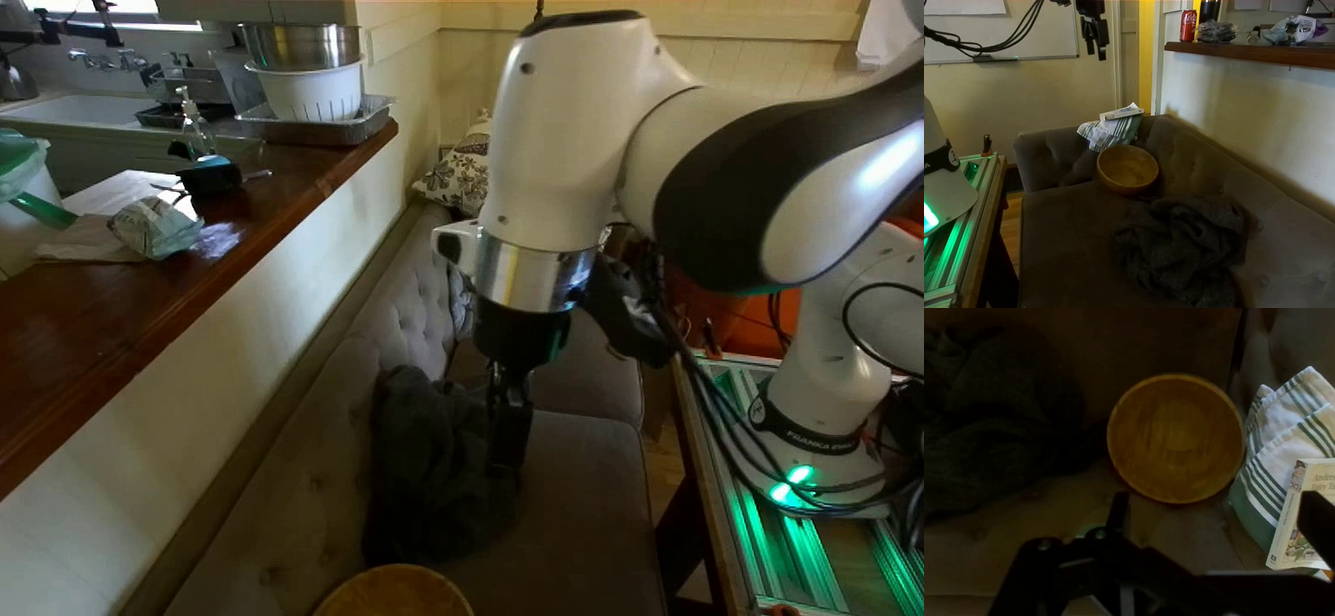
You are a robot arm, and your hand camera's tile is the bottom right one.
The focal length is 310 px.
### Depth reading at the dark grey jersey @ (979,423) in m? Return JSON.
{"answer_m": 0.540}

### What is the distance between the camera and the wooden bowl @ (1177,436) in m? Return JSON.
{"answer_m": 0.736}

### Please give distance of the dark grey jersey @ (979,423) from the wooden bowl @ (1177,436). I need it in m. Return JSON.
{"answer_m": 0.407}

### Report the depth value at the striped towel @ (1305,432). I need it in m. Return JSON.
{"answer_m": 0.476}

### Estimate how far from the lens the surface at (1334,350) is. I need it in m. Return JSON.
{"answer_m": 0.438}

